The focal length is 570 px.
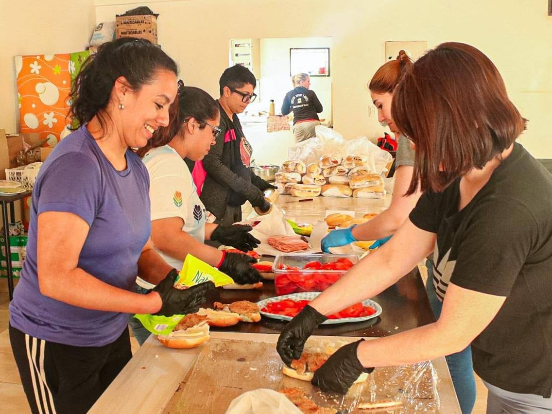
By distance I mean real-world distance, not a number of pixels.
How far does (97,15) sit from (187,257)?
19.8ft

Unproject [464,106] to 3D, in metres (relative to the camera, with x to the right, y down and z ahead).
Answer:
(0.37, -0.20, 1.14)

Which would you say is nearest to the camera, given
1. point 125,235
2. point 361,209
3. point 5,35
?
point 125,235

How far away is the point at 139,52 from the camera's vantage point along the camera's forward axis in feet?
4.91

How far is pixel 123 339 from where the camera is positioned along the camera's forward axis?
1713 millimetres

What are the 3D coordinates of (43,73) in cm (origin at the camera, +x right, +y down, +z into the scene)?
(-217, -124, 530)

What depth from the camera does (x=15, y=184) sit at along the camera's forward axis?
14.2 feet

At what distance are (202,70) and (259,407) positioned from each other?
19.7ft

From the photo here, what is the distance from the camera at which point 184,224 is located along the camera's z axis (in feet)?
6.77

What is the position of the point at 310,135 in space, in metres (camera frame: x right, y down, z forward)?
(0.40, -0.84, 6.71)

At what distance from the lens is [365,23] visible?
21.5ft

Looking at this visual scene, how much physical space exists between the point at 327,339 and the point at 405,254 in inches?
13.1

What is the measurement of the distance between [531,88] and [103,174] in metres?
6.09

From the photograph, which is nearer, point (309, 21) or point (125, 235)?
point (125, 235)

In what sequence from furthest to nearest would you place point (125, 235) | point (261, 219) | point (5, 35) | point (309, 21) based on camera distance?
1. point (309, 21)
2. point (5, 35)
3. point (261, 219)
4. point (125, 235)

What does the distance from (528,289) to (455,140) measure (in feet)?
1.24

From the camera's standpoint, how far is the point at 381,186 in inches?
171

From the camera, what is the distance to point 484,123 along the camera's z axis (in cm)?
115

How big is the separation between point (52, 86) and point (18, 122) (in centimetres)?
50

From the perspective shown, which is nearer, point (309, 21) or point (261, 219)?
point (261, 219)

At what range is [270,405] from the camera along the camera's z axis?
124cm

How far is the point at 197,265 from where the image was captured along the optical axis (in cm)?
169
